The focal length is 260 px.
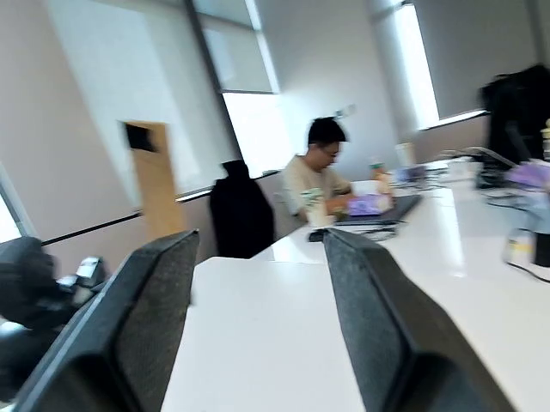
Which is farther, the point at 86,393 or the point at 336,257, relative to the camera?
the point at 336,257

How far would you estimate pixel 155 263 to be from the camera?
0.067 metres

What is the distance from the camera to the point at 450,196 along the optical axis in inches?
37.61

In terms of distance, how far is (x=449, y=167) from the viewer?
1.151 metres

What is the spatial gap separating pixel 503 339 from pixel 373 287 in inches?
16.13

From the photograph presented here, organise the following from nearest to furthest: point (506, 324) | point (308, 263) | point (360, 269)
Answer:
point (360, 269) < point (506, 324) < point (308, 263)

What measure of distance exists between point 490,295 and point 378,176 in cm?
64.0

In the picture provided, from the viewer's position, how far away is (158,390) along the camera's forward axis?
67mm

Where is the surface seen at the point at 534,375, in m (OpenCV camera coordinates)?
(0.289, 0.168, 0.275)

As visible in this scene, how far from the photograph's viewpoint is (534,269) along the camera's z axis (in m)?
0.446

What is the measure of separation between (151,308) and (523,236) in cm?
76.8

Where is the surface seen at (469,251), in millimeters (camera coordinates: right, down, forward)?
(435, 68, 564)

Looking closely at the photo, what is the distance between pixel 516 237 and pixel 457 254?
13.5 cm

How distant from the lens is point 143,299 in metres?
0.061

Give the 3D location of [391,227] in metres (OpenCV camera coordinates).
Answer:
(0.388, 0.020, 0.820)

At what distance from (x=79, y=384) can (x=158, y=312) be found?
0.81 inches

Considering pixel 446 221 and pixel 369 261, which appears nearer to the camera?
pixel 369 261

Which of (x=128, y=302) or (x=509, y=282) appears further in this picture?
(x=509, y=282)

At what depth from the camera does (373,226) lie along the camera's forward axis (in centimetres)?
86.6

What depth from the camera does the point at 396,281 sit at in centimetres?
6.2

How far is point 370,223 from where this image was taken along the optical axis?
88.1 cm

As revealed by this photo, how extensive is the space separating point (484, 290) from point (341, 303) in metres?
0.491

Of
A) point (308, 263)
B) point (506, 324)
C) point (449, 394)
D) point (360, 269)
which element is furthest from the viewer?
point (308, 263)
